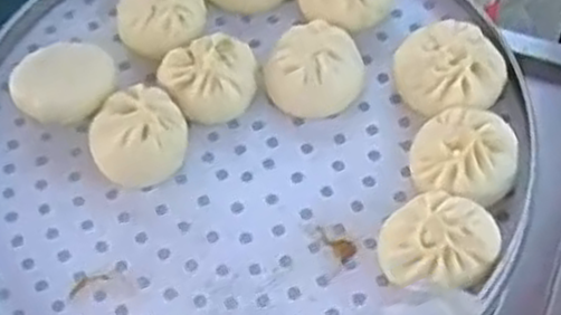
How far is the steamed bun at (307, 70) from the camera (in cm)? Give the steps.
Edge pixels: (261, 70), (366, 70)
Physical size ≈ 8.7 cm
Apparent size = 366 - 261 = 105 px
Focal length ≈ 850 px
Distance from the camera = focal length * physical size / apparent size = 850 * 8.7 / 105 = 70.4 cm
